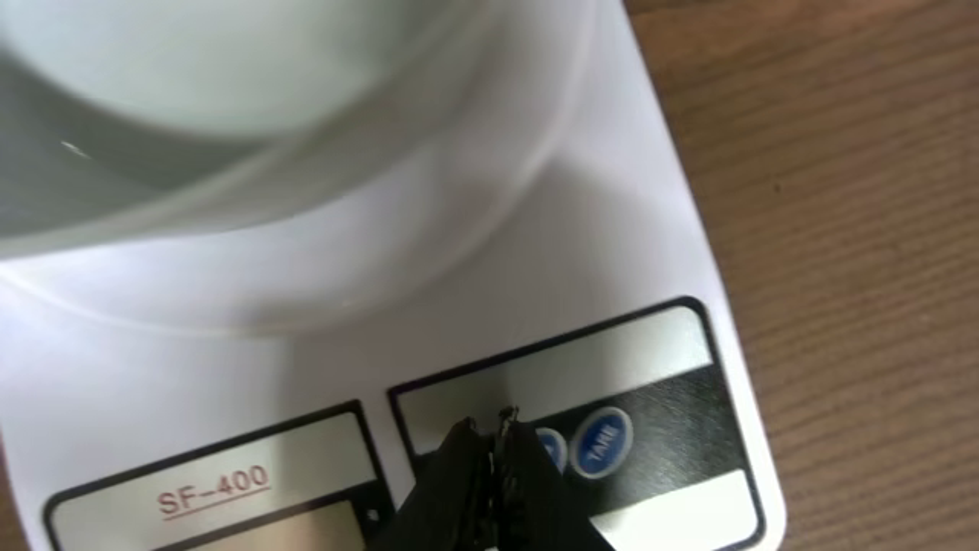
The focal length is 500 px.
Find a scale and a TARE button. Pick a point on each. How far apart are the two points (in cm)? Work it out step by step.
Scale: at (250, 441), depth ~ 10.1 cm
TARE button: at (603, 436), depth ~ 10.3 cm
Difference in the image plane ~ 7.3 cm
Depth difference = 10.3 - 10.1 = 0.2 cm
Total distance = sqrt(difference in the image plane**2 + depth difference**2) = sqrt(7.3**2 + 0.2**2) = 7.3 cm
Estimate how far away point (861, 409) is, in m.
0.121
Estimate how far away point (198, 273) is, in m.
0.093
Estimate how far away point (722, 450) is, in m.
0.104
